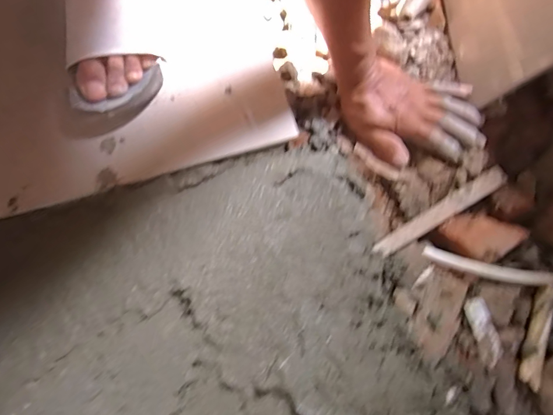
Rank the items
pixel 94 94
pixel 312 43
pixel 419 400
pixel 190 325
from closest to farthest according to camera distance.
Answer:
pixel 419 400 → pixel 190 325 → pixel 94 94 → pixel 312 43

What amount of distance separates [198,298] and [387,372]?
0.605 feet

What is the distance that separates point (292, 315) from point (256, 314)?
33mm

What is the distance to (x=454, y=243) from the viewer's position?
387 mm

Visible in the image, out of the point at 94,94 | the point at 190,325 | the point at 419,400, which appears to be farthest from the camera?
the point at 94,94

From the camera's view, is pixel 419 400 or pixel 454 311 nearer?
pixel 419 400

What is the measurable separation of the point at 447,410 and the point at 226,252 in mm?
240

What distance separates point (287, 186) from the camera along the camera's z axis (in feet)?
1.309

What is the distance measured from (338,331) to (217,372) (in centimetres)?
11.6

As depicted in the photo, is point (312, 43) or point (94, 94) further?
point (312, 43)

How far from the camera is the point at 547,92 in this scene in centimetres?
44.9

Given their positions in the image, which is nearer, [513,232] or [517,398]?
[517,398]

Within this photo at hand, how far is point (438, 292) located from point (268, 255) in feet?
0.560

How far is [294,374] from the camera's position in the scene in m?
0.340

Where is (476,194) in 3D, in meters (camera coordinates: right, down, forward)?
(0.210, -0.013, 0.407)

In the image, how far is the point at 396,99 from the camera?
0.416m

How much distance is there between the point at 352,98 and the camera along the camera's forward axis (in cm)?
42.5

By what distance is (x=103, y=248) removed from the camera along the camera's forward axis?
389mm

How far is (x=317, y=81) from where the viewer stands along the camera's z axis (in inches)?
18.40

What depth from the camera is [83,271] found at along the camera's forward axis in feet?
1.247

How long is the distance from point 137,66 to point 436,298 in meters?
0.392

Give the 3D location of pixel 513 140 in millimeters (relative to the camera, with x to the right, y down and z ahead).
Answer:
(263, -74, 430)

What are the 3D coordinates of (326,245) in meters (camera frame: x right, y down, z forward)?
(0.049, 0.037, 0.379)
